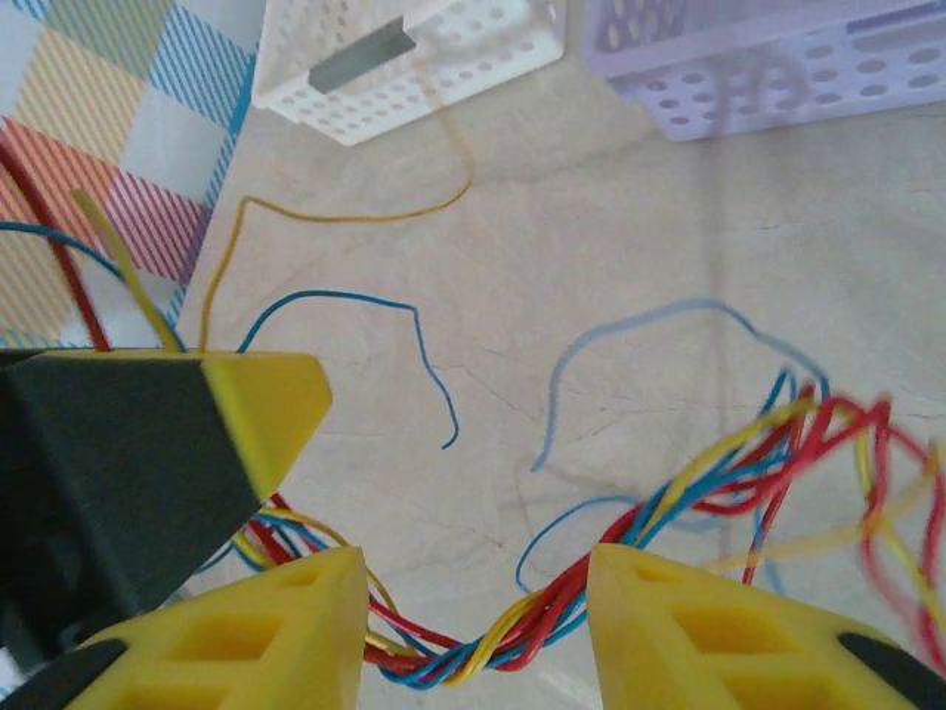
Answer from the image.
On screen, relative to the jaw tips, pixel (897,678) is lower.
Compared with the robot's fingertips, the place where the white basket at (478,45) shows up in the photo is higher.
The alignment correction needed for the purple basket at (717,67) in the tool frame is 94 millimeters to the right and 75 millimeters up.
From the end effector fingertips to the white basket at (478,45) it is 321 millimeters.
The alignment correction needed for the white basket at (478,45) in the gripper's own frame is 4 millimeters to the right and 87 millimeters up.
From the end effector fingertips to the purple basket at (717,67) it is 216 millimeters.
